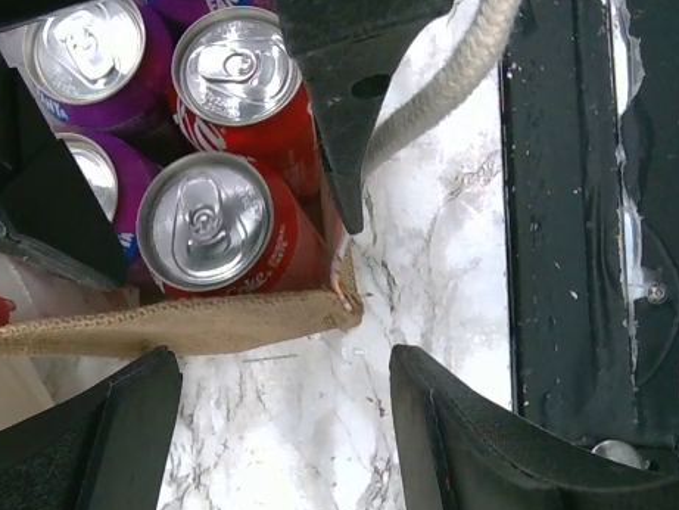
Operator: please estimate depth for the point at (x=53, y=425)
In metres, please. Reply in plain English.
Robot: About 0.088 metres.
Operator: Can you see whether the point at (x=148, y=456) or the point at (x=96, y=419) is farther from the camera? Reply in plain English.
Robot: It's the point at (x=148, y=456).
Operator: What's the distance from my viewpoint to the point at (x=667, y=158)? In metres, please. Reply in plain English.
Robot: Roughly 0.341 metres.
